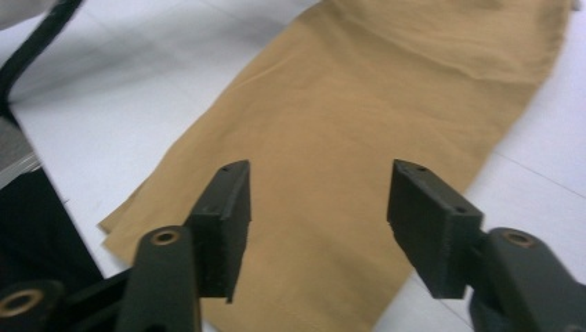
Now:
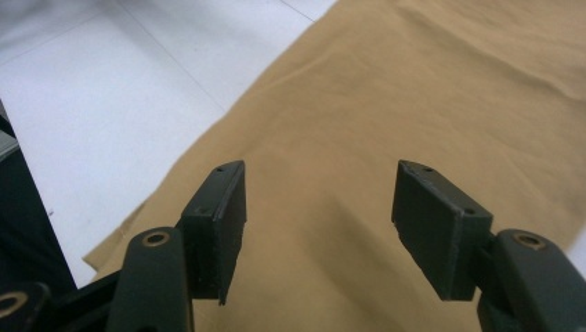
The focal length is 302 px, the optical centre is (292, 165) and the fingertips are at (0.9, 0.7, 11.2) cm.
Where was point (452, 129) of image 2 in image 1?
[389, 108]
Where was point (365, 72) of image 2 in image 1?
[318, 71]
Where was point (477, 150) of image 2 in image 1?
[408, 122]
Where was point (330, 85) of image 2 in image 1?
[290, 81]
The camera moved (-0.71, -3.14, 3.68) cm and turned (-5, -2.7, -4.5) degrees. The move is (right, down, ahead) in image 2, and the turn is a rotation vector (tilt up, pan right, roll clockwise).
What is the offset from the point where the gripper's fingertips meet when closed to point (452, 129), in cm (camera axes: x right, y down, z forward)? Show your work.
Match in image 1: (389, 108)
Lens distortion: small
Without the rotation = (389, 108) rotated by (5, 2.7, 4.5) degrees = (412, 88)
Disparity in y = 88 - 129 = -41 px
Pixels from centre = 88 - 165 = -77 px
Depth = (focal length · move down - pixels from centre · move ahead) / disparity = (302 · (-3.14) - (-77) · 3.68) / (-41) = (-948.28 - (-283.36)) / (-41) = -664.92 / (-41) = 16.2 cm
Right of the camera = (x - centre x) · depth / focal length = (452 - 292) · 16.2 / 302 = 8.6 cm
Down from the camera = (y - centre y) · depth / focal length = (129 - 165) · 16.2 / 302 = -1.9 cm
From the fingertips = (right, down, depth) - fingertips = (8.6, -1.9, 16.2) - (0.9, 0.7, 11.2) = (7.7, -2.6, 5.0) cm
Between the fingers? no
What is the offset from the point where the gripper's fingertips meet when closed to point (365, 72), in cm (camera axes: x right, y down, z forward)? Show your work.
Match in image 1: (318, 71)
Lens distortion: small
Without the rotation = (318, 71) rotated by (5, 2.7, 4.5) degrees = (342, 44)
Disparity in y = 44 - 72 = -28 px
Pixels from centre = 44 - 165 = -121 px
Depth = (focal length · move down - pixels from centre · move ahead) / disparity = (302 · (-3.14) - (-121) · 3.68) / (-28) = (-948.28 - (-445.28)) / (-28) = -503 / (-28) = 18.0 cm
Right of the camera = (x - centre x) · depth / focal length = (365 - 292) · 18.0 / 302 = 4.4 cm
Down from the camera = (y - centre y) · depth / focal length = (72 - 165) · 18.0 / 302 = -5.5 cm
From the fingertips = (right, down, depth) - fingertips = (4.4, -5.5, 18.0) - (0.9, 0.7, 11.2) = (3.5, -6.2, 6.8) cm
Between the fingers? no
